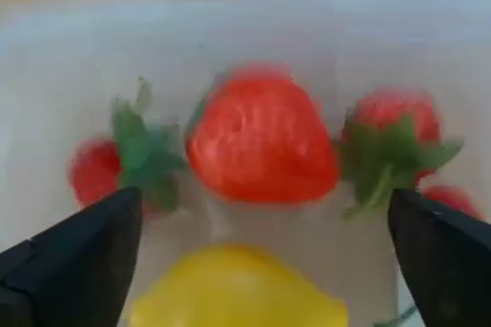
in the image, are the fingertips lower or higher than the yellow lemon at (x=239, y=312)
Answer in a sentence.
In the image, the fingertips appear higher than the yellow lemon at (x=239, y=312).
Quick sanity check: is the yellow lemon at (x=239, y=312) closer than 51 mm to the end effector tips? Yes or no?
Yes
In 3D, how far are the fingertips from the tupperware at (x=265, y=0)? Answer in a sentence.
From the end effector fingertips to the tupperware at (x=265, y=0) it is 94 mm.
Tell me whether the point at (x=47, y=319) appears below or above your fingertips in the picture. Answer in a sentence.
In the picture, the point at (x=47, y=319) is below the fingertips.
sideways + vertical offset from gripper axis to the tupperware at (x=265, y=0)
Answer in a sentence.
In the gripper frame, pointing the fingers straight at the tupperware at (x=265, y=0) calls for a shift of 4 mm to the right and 46 mm up.
